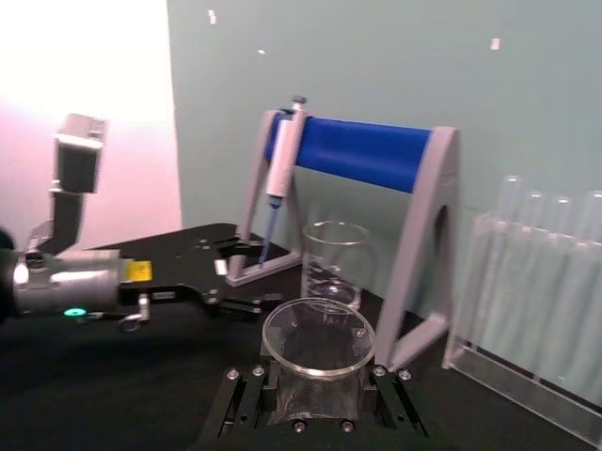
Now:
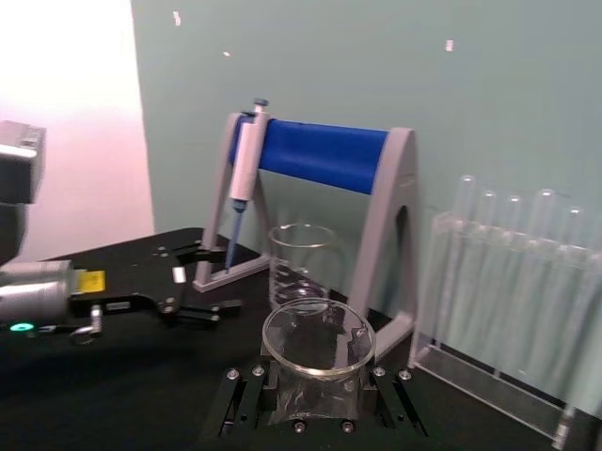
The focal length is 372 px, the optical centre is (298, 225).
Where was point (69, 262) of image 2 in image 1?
[118, 251]
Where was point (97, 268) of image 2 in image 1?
[143, 258]
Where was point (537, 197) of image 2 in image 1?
[588, 199]
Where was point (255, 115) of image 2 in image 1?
[293, 112]
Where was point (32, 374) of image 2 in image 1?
[77, 359]
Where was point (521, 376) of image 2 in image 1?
[561, 382]
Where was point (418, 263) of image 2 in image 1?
[454, 264]
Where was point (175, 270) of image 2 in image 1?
[217, 262]
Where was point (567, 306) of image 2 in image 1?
out of view
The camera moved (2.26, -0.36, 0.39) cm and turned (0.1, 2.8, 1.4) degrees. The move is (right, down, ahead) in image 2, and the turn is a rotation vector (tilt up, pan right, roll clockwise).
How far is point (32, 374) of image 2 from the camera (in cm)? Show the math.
Same point in image 1: (77, 359)
Lens distortion: small
Corrected for the turn = (77, 359) rotated by (-0.1, -2.8, -1.4) degrees = (55, 370)
Shift in x = 55 − 32 = 23 px
Pixels from centre = 55 − 298 = -243 px
Depth = (focal length × move right − pixels from centre × move ahead) ÷ shift = (372 × 2.26 − (-243) × 0.39) ÷ 23 = (840.72 − (-94.77)) ÷ 23 = 935.49 ÷ 23 = 40.7 cm
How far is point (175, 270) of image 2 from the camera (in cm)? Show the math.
Same point in image 1: (217, 262)
Lens distortion: small
Corrected for the turn = (217, 262) rotated by (-0.1, -2.8, -1.4) degrees = (199, 265)
Shift in x = 199 − 175 = 24 px
Pixels from centre = 199 − 298 = -99 px
Depth = (focal length × move right − pixels from centre × move ahead) ÷ shift = (372 × 2.26 − (-99) × 0.39) ÷ 24 = (840.72 − (-38.61)) ÷ 24 = 879.33 ÷ 24 = 36.6 cm
